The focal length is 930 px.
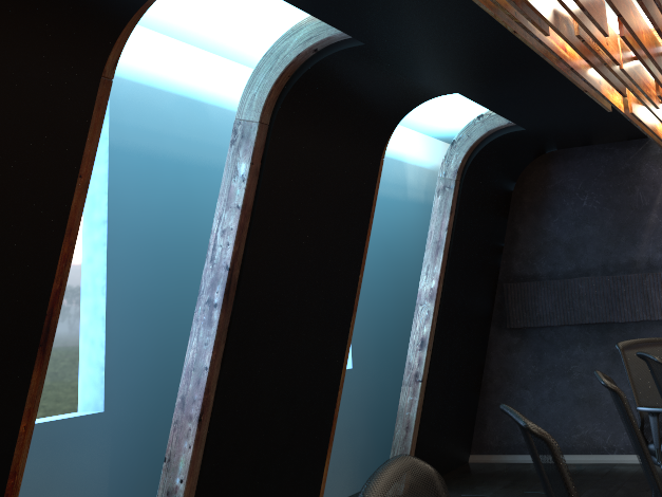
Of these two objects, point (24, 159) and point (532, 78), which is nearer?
point (24, 159)

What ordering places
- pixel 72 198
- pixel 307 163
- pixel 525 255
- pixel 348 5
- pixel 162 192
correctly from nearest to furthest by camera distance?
1. pixel 72 198
2. pixel 348 5
3. pixel 307 163
4. pixel 162 192
5. pixel 525 255

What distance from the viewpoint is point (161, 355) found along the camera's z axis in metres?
6.46

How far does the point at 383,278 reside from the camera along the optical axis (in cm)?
965

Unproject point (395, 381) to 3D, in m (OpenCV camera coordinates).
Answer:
(0.66, 1.30, 9.70)

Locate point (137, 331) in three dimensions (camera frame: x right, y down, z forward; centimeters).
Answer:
(-123, 51, 626)

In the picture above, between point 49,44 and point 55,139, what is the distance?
1.36 feet

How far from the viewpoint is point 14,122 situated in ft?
12.7

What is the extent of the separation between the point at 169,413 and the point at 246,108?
2.20 meters

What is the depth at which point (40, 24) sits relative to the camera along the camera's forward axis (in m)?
3.83

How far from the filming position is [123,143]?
620cm

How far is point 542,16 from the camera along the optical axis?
4.48 meters

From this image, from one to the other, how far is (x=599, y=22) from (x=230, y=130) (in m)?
3.47

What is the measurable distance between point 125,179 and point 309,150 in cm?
124

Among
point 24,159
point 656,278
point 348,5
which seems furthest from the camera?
point 656,278

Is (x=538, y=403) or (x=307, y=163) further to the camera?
(x=538, y=403)

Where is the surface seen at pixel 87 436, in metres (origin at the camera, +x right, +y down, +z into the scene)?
(-1.41, 1.06, 5.83)

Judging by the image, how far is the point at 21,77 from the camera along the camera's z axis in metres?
3.85

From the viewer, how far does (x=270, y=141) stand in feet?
18.2

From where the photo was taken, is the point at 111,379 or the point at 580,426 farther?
the point at 580,426

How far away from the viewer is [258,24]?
6.49m

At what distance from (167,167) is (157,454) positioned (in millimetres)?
1860

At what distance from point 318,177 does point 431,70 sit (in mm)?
1021
